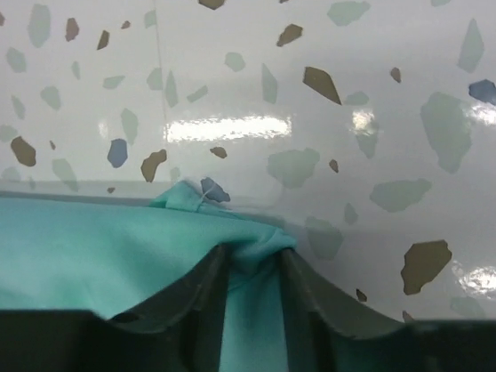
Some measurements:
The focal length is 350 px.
Q: How far laterally do the gripper fingers have to travel to be aligned with the teal cloth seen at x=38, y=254? (Unit: inches) Number only. Count right as positive.
A: -4.4
Q: How far off is the teal cloth from whoever took this picture? (Unit: inches) Number only.
A: 7.2
